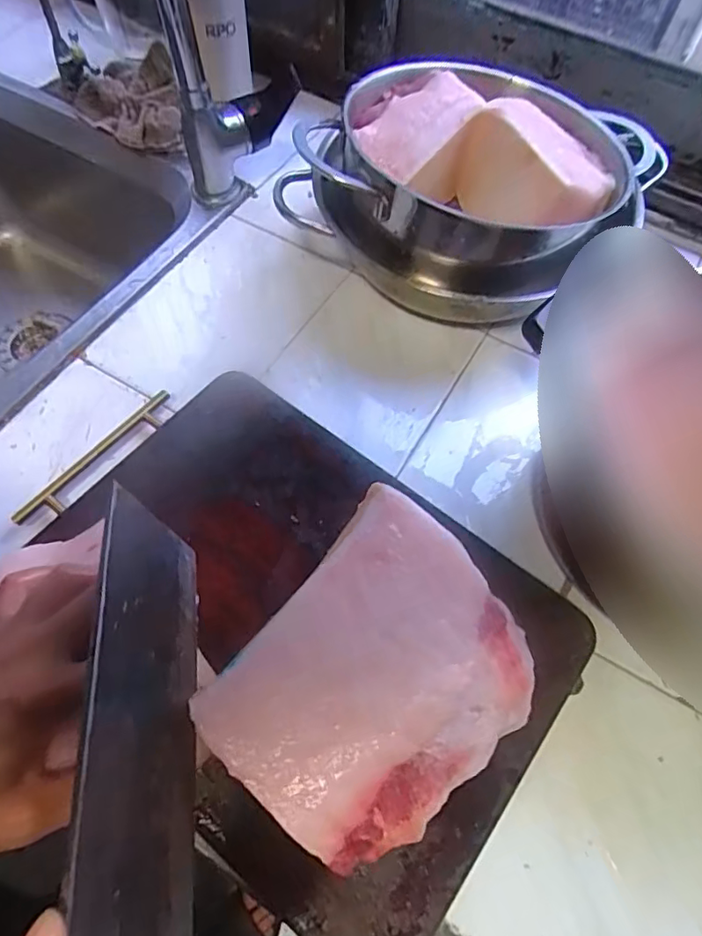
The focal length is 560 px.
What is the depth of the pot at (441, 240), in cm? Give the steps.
Opposite edges: (295, 125), (586, 243)
Actual span ~ 29.5 cm
Apparent span = sqrt((586 - 295)**2 + (243 - 125)**2) = 314 px
Depth = focal length * actual span / apparent span = 560 * 29.5 / 314 = 52.6 cm
